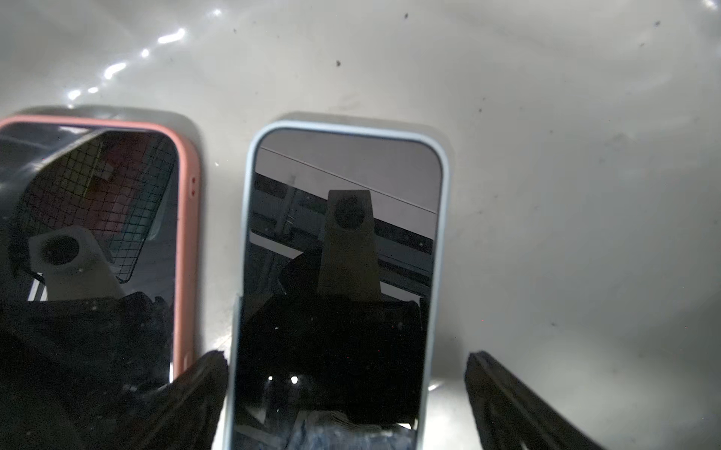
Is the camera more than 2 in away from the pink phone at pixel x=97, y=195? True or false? True
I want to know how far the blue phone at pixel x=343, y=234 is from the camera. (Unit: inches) 3.9
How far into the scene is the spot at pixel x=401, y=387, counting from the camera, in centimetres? 9.8
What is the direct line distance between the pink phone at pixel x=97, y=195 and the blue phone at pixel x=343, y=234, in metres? 0.095
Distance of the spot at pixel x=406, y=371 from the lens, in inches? 3.9
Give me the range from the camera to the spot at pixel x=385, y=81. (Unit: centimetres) 9.7
